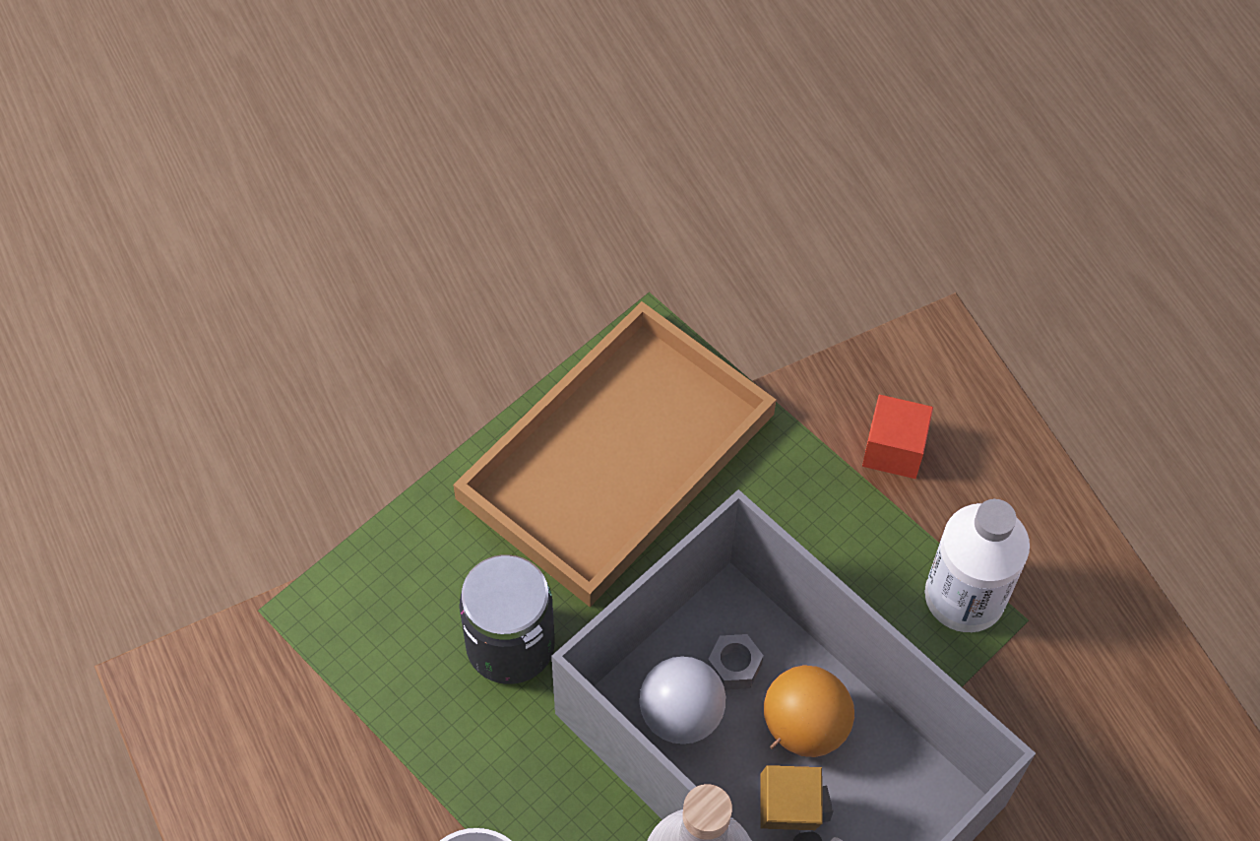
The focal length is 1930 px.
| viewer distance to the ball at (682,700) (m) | 1.5 |
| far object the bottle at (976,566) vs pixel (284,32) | pixel (284,32) |
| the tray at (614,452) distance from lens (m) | 1.7 |
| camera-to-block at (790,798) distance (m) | 1.4 |
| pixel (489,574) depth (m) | 1.5 |
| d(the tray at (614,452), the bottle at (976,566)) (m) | 0.3 |
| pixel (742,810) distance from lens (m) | 1.5 |
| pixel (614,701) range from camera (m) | 1.5 |
